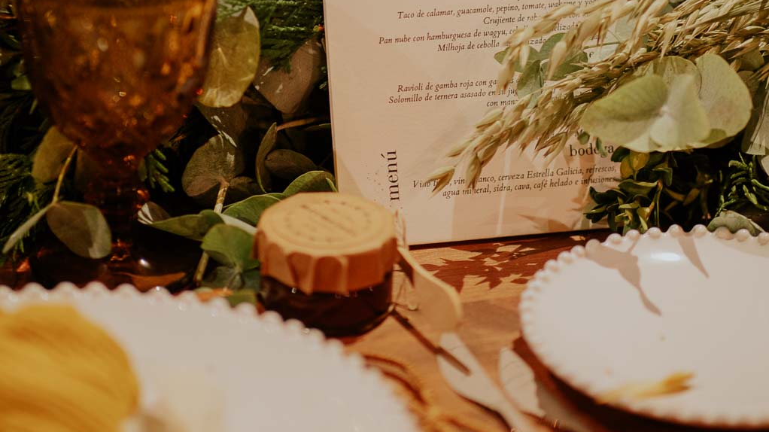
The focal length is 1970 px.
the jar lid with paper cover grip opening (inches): 2.4
